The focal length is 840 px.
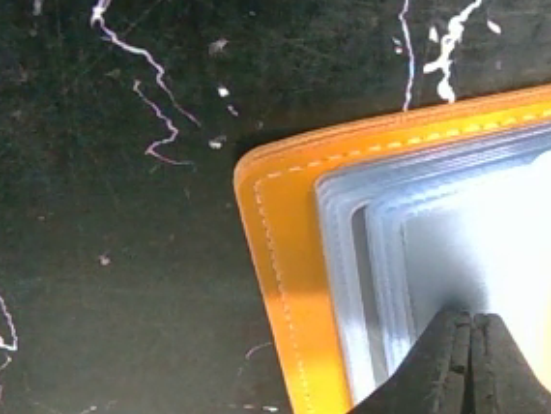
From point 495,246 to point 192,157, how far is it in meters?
0.050

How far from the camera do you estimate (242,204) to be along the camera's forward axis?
130mm

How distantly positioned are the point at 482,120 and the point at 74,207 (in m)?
0.059

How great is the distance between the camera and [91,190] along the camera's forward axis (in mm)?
125

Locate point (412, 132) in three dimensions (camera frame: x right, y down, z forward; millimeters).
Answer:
(20, -11, 121)

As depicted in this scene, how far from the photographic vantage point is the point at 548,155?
0.399 ft

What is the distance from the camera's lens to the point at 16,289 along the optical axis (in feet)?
0.456

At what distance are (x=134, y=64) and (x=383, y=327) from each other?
65mm

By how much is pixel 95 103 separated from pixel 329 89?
30 mm

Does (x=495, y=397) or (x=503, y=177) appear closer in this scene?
(x=495, y=397)

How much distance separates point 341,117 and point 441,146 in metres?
0.015

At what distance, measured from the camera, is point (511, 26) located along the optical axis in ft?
0.367

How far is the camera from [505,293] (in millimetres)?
143

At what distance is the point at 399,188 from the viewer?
0.126m

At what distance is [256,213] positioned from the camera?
0.433 feet

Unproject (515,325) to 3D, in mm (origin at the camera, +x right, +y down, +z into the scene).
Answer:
(44, 22, 150)

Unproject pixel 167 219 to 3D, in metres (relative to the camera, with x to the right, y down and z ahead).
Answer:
(-0.015, 0.002, 0.132)

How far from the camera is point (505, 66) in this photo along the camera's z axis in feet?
0.386

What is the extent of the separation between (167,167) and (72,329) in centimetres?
4.1
